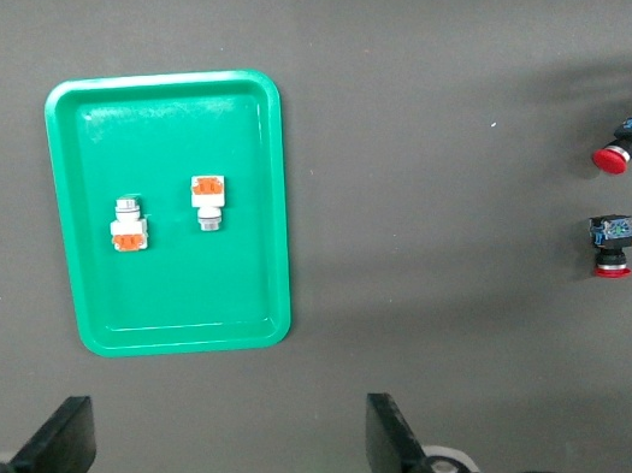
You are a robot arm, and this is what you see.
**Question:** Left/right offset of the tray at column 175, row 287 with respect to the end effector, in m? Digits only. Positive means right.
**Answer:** -0.100

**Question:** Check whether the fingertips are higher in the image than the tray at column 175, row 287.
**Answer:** no

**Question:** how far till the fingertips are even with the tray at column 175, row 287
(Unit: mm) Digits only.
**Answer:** 430

